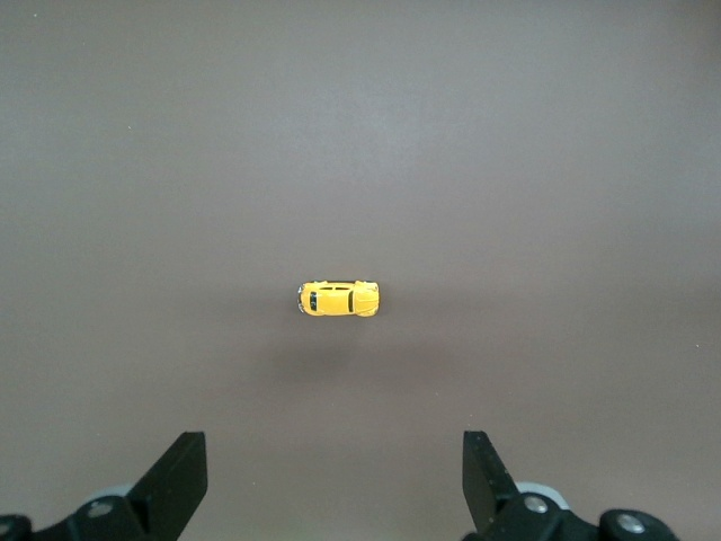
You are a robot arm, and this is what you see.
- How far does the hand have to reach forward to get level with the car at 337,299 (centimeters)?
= 41.1
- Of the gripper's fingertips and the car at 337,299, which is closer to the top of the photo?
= the car at 337,299
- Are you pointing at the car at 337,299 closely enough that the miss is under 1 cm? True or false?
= false
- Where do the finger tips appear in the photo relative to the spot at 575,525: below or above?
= above
